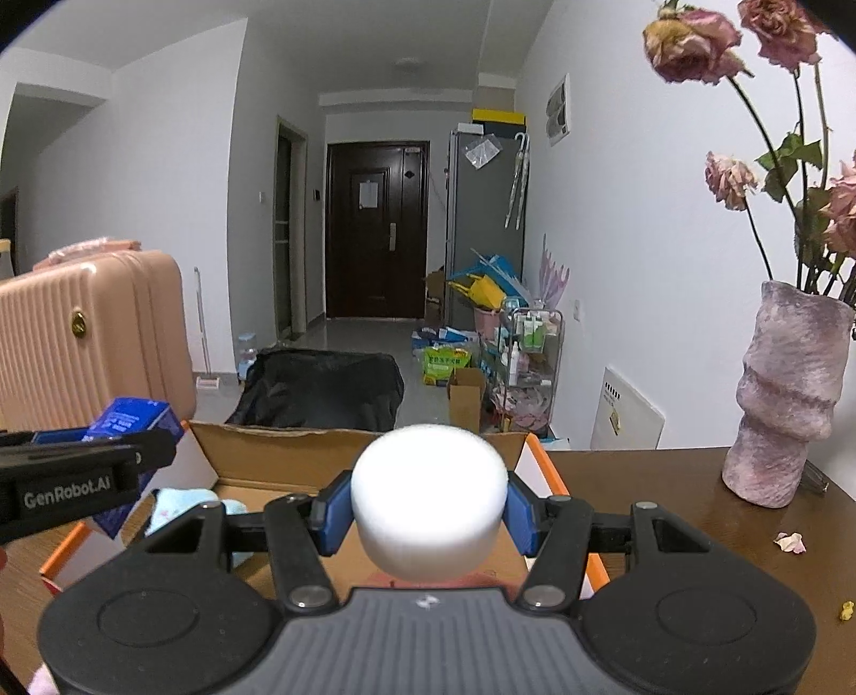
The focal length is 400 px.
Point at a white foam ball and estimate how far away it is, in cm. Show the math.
Pixel: (428, 497)
Opposite edges: (351, 499), (504, 507)
Span in pixels = sqrt((504 - 351)^2 + (507 - 499)^2) = 153 px
True span ≈ 4.6 cm
Depth = focal length * true span / span in pixels = 400 * 4.6 / 153 = 12.0 cm
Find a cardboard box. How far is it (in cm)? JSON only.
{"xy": [279, 455], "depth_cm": 34.8}
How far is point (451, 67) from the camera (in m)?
2.87
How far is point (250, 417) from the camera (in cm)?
112.4
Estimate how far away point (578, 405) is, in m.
1.61
